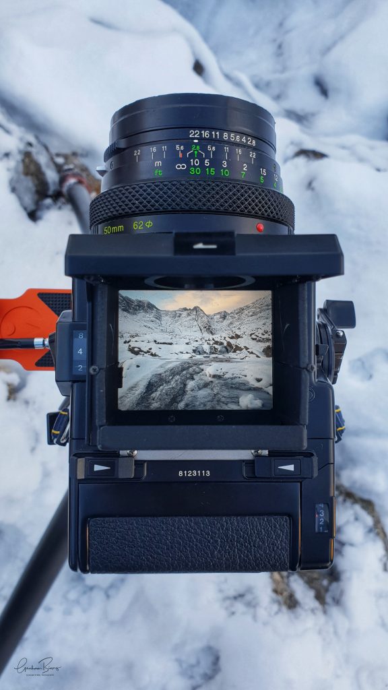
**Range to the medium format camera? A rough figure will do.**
~0.22 metres

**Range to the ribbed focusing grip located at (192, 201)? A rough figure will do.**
~0.22 metres

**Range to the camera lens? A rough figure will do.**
~0.22 metres

